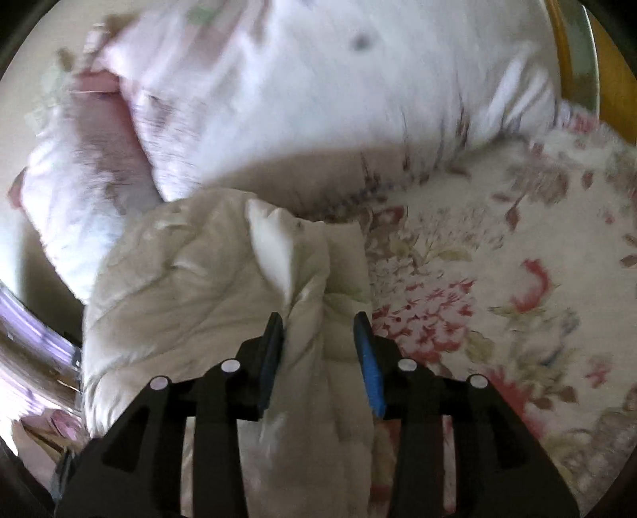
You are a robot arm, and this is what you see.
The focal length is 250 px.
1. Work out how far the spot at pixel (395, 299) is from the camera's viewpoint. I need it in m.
I'd estimate 0.177 m.
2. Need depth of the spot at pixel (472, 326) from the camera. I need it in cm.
Looks like 13.5 cm.
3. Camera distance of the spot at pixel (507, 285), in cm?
I'd estimate 13.6 cm.
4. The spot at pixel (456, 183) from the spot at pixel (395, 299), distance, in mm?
The distance is about 139 mm.
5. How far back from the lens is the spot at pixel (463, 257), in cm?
It's about 16.7 cm away.
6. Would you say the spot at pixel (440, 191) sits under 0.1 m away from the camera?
no
